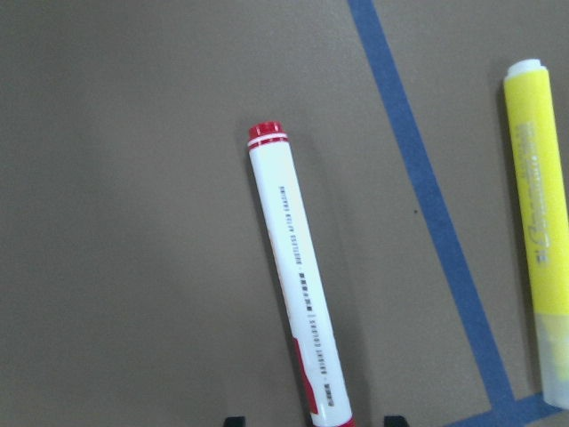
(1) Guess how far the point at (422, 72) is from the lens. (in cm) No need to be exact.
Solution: about 17 cm
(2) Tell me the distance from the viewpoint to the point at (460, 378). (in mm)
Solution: about 166 mm
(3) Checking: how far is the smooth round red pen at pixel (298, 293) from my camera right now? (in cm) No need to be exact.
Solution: about 15 cm
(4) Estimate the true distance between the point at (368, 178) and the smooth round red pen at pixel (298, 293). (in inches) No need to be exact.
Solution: about 2 in
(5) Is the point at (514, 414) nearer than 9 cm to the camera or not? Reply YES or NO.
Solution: NO
